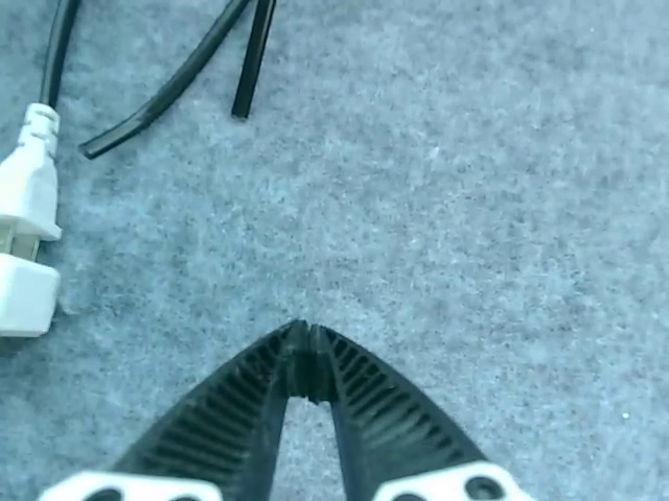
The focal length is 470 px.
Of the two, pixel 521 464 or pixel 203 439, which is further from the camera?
pixel 521 464

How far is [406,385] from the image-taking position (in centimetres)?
10.0

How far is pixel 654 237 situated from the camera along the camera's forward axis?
0.530 feet

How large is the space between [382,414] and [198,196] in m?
0.093

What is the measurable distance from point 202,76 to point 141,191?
43 mm

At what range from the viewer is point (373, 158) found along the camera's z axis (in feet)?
0.514

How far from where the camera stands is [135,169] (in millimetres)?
150

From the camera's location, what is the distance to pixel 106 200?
0.147m

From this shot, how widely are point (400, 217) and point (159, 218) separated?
0.251 ft

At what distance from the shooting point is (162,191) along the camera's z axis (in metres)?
0.149

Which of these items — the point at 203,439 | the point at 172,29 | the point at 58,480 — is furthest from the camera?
the point at 172,29

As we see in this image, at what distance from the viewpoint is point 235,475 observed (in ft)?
0.261

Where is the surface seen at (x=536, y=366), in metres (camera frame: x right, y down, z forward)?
(0.061, 0.037, 0.152)

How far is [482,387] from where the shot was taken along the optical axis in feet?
0.490

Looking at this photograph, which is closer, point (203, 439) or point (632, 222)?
point (203, 439)

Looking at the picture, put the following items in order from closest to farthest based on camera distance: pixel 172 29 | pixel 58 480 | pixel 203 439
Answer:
pixel 203 439 < pixel 58 480 < pixel 172 29

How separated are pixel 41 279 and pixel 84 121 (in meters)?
0.053

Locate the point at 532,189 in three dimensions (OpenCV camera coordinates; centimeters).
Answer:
(6.3, -2.1, 16.0)

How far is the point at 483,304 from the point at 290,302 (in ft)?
0.204

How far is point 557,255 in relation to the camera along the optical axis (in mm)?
158

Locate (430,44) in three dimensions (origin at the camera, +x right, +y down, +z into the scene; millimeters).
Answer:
(29, -72, 165)

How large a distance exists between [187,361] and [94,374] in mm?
27

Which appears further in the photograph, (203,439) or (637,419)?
(637,419)
